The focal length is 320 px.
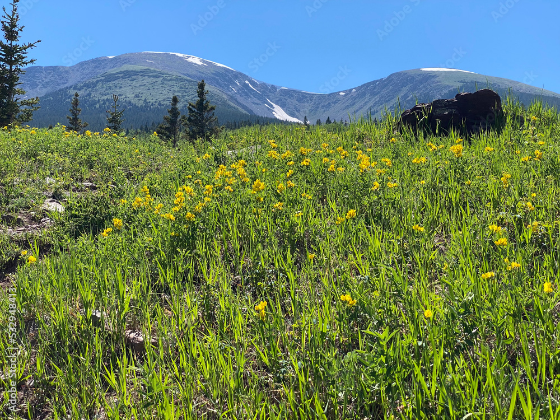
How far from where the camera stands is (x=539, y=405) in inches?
66.1

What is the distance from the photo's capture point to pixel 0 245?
473 centimetres

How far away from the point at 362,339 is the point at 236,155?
20.7 feet

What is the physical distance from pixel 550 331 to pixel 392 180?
10.1 feet

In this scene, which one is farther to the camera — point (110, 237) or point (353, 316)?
point (110, 237)

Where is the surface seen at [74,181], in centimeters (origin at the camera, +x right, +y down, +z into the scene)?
(-462, -63, 718)

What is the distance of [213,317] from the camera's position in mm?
3094

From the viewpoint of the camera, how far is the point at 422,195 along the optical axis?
4.36 meters

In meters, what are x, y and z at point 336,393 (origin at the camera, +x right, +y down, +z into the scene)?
(0.36, 1.16, 2.02)

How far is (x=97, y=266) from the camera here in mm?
3809

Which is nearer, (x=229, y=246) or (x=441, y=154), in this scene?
(x=229, y=246)

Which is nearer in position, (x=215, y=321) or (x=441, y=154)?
(x=215, y=321)

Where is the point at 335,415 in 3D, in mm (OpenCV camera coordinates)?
(357, 1314, 2051)

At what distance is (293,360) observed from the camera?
2.33 m

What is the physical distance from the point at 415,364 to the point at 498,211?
275 cm

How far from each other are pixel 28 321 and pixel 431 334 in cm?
378

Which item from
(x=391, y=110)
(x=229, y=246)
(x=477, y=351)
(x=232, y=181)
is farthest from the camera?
(x=391, y=110)

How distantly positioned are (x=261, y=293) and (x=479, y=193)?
318 centimetres

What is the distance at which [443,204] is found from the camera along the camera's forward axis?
14.1ft

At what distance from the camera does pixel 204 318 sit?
3.06 meters

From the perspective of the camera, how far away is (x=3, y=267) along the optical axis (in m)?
4.49

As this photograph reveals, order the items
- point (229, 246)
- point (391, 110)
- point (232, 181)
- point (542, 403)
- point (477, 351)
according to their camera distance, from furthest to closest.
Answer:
1. point (391, 110)
2. point (232, 181)
3. point (229, 246)
4. point (477, 351)
5. point (542, 403)

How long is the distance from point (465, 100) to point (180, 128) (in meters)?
74.5
